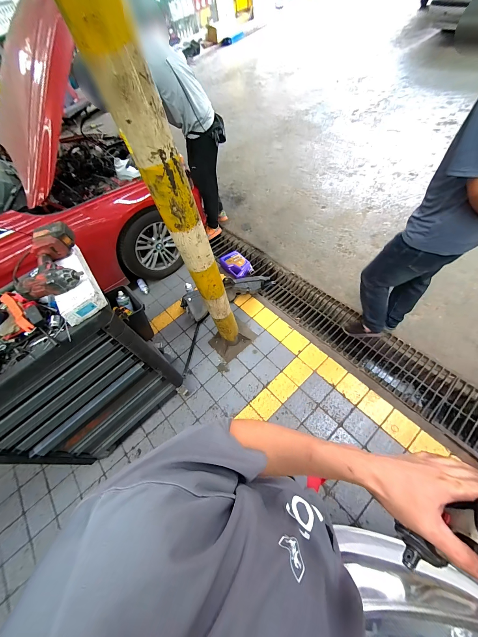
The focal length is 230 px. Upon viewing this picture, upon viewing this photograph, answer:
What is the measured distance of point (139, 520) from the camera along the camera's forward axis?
0.148 meters

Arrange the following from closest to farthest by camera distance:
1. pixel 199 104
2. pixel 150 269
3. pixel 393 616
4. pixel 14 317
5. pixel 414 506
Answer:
pixel 414 506, pixel 393 616, pixel 14 317, pixel 199 104, pixel 150 269

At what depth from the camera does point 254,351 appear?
1713 mm

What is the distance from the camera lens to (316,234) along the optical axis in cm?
234.9

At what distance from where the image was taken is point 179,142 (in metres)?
2.192

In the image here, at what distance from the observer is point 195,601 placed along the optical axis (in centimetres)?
13.9

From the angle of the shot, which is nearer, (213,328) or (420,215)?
(420,215)

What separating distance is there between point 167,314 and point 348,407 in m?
1.531

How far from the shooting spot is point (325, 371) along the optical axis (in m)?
1.545

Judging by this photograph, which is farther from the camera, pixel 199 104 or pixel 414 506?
pixel 199 104

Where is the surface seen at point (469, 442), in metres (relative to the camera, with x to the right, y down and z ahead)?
(1.319, 0.706, 1.329)

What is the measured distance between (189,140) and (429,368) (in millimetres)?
2381

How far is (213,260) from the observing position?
106.1cm

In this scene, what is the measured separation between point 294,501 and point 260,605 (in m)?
0.276

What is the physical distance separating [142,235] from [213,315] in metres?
1.060

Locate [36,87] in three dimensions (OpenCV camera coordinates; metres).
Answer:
(-1.367, -1.556, 1.567)

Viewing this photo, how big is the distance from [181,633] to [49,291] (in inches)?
34.78

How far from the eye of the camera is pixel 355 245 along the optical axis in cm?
219.5

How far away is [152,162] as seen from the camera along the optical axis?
675 mm

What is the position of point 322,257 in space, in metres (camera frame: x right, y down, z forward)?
(0.789, -0.578, 2.191)

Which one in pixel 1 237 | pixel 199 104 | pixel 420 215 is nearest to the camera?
pixel 420 215

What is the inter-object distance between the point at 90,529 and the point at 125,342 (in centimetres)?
91.4
